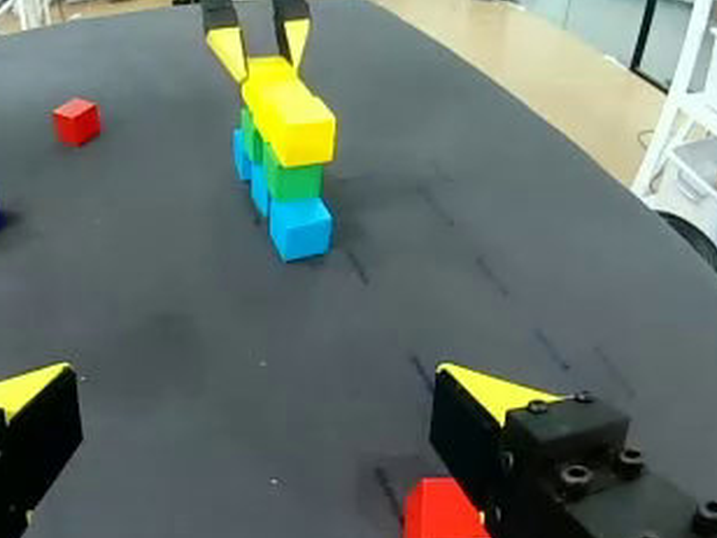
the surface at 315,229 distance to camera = 0.299 m.
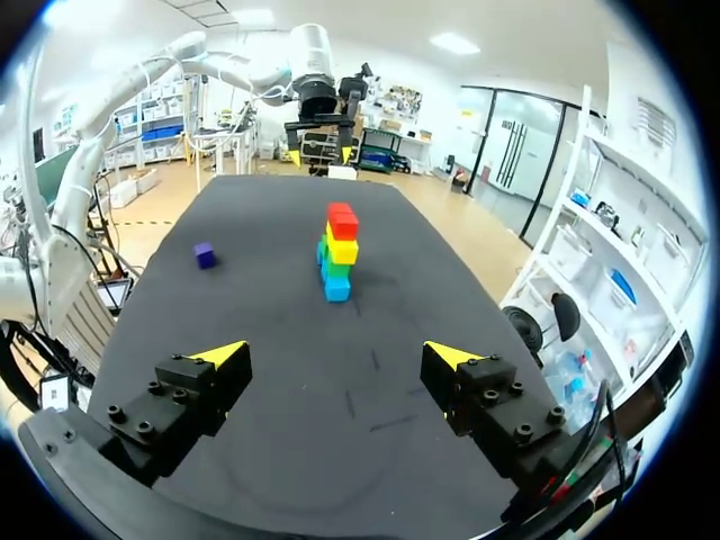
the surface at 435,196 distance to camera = 3.511 m.
